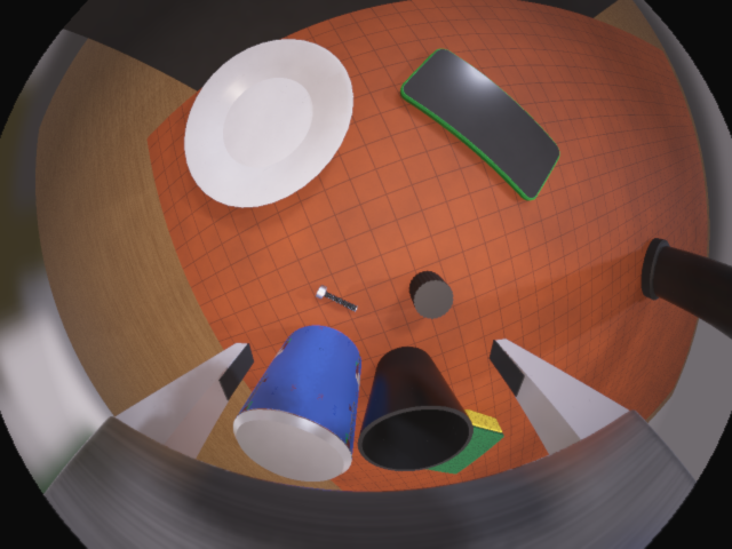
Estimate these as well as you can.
Depth-wise, which is further back, the plate at (268, 122) or the sponge at (477, 445)? Answer in a sentence.
=> Between the plate at (268, 122) and the sponge at (477, 445), the greater distance from the camera belongs to the sponge.
Depth-wise, which is further back, the phone at (483, 120) or the can at (304, 407)? Answer in a sentence.
=> Between the phone at (483, 120) and the can at (304, 407), the greater distance from the camera belongs to the phone.
Depth-wise, which is further back, the bolt at (335, 297) or the cap at (430, 294)? Answer in a sentence.
=> Between the bolt at (335, 297) and the cap at (430, 294), the greater distance from the camera belongs to the bolt.
Would the cup at (413, 429) be more than 12 cm from the camera in this shot?
=> yes
Out of the point at (113, 228) and the point at (254, 157), which one is the farther away? Answer in a sentence.
=> Comparing how far the point at (113, 228) and the point at (254, 157) are from the camera, the farther is the point at (113, 228).
Of the point at (596, 328) and the point at (251, 118), which lies nearer to the camera? Answer in a sentence.
=> Looking at the point at (596, 328) and the point at (251, 118), the camera sits closer to the point at (251, 118).
Let me know whether the point at (367, 232) is farther from the camera than 9 cm.
=> yes
